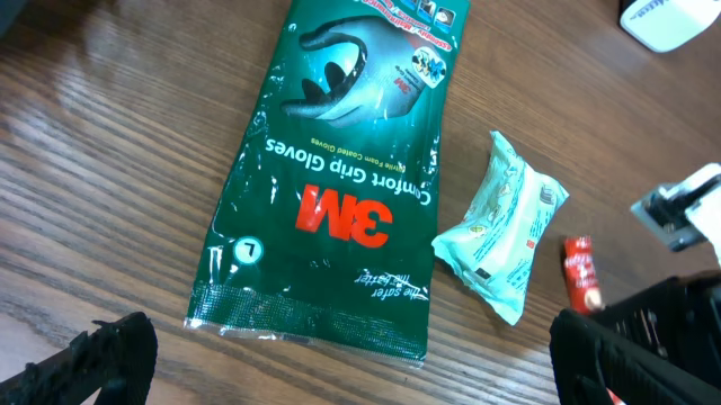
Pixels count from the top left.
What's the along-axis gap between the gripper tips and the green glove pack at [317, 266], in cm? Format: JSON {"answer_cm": 10.4}
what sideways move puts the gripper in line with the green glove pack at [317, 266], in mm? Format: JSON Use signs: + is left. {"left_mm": 25}
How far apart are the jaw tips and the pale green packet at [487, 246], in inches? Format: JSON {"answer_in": 6.7}
